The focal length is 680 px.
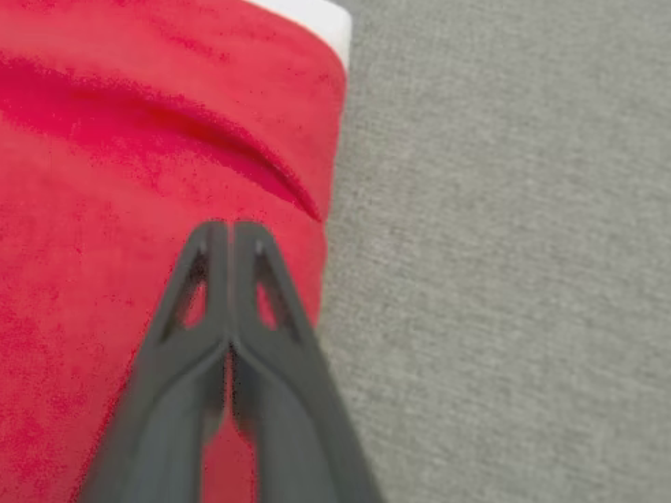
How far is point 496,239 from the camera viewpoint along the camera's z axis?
18.2 cm

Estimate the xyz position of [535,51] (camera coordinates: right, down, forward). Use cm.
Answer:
(6.4, -6.6, 22.5)

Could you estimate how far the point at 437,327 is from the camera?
0.548 ft

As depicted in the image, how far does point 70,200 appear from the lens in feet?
0.364

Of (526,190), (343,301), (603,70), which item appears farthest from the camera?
(603,70)

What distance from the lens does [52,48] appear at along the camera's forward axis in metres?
0.122

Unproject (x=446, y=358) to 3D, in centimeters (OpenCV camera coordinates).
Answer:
(2.5, 2.5, 16.3)

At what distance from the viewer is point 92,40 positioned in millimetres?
130

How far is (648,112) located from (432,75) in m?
0.069

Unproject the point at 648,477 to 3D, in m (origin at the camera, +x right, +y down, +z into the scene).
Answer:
(0.068, 0.050, 0.161)

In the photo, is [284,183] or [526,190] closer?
[284,183]

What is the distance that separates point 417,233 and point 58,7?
0.338ft

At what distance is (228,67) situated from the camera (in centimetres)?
14.0

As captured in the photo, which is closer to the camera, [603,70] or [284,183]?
[284,183]

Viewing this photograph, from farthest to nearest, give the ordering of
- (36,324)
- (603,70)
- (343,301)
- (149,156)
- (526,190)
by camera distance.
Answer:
(603,70) > (526,190) > (343,301) > (149,156) > (36,324)

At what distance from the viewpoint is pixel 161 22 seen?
0.456ft

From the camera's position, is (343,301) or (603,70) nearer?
(343,301)

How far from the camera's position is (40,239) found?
4.21 inches

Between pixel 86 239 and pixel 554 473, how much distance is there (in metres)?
0.113

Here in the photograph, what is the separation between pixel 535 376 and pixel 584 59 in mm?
116

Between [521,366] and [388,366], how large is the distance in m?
0.032

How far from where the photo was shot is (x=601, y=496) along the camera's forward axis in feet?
0.515

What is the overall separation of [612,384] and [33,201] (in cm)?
13.7
